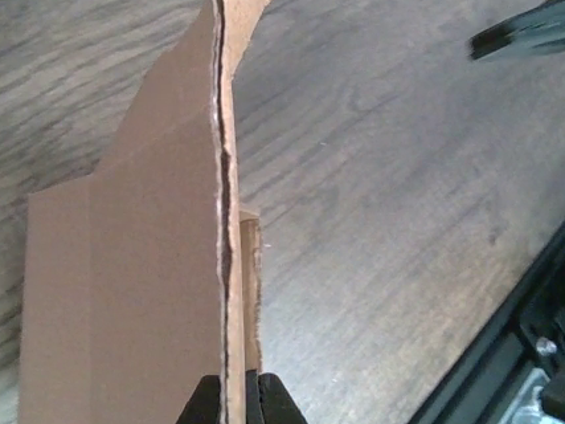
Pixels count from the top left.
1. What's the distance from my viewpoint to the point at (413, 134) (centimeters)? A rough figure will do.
44 cm.
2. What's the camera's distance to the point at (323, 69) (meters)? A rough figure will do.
0.40 m.
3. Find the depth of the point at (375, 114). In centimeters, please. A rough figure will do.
42 cm or so.
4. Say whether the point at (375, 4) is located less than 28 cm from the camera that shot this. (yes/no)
no
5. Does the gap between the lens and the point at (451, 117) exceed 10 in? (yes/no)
yes
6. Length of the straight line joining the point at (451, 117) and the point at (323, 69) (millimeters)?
135 mm
